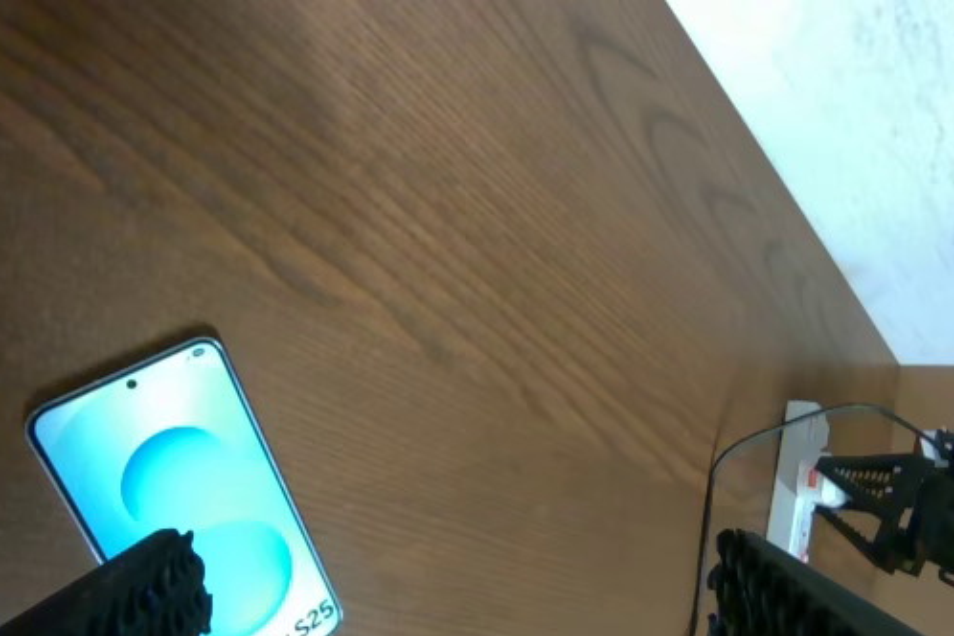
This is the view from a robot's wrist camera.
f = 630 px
**Question:** How far in the gripper's pointing direction does the phone at pixel 148,441 lie beyond the fingertips (cm)? A rough figure will do. Return JSON.
**Answer:** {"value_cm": 12}

**Question:** Measure the sideways offset of the phone at pixel 148,441 from the jaws. In cm, please. A rough figure will do. Return JSON. Positive means right.
**Answer:** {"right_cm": -12}

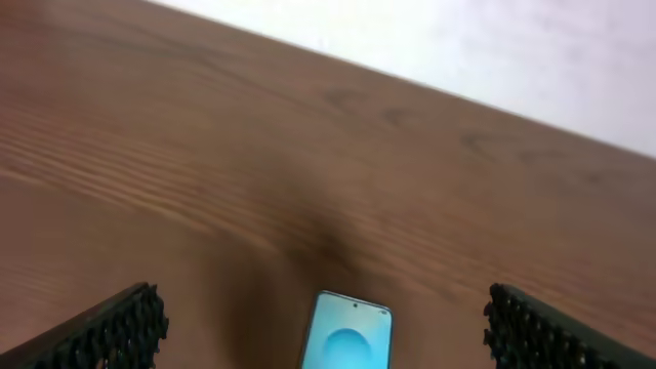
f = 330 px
**Question:** How far in the gripper's pointing direction does the phone at pixel 350,332 lie beyond the fingertips (cm)? A rough figure will do. Return JSON.
**Answer:** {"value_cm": 12}

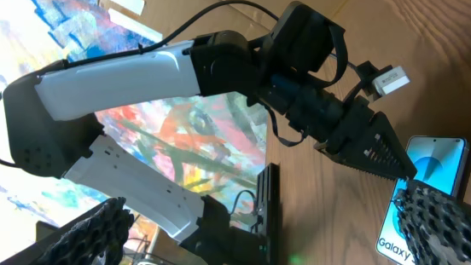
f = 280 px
**Question:** How far in the gripper's pointing direction does the phone at pixel 437,153 lie beyond the fingertips (cm)? A rough figure will do. Return JSON.
**Answer:** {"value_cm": 18}

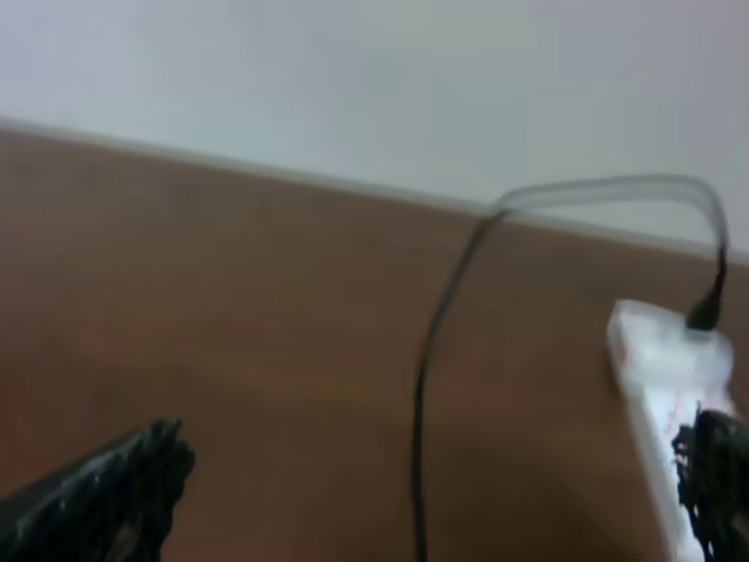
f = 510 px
**Question:** How far in the gripper's pointing direction does the white adapter at pixel 671,359 lie beyond the fingertips (cm)? A rough figure will do. Return JSON.
**Answer:** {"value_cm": 20}

